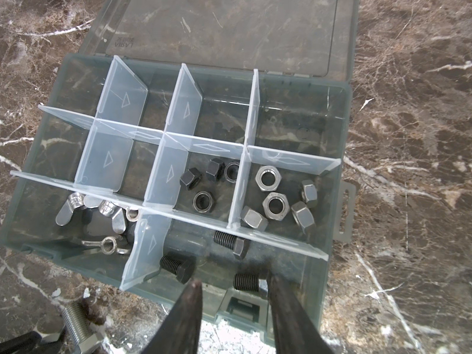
Input: Along the image's horizontal, which way should someone push the small black hex nut at column 191, row 177 to move it toward the silver threaded bolt at column 73, row 315, right or left?
Output: Left
Input: Starting a slow downward pan at the top of the picture, which would a viewer see before the other: the silver threaded bolt at column 73, row 315 or the small black hex nut at column 191, row 177?
Output: The small black hex nut
Input: If I tell a helper to swap the small black hex nut at column 191, row 177 with the silver threaded bolt at column 73, row 315, in which direction would they carry the small black hex nut at column 191, row 177 across the image, left or right?
Output: Left
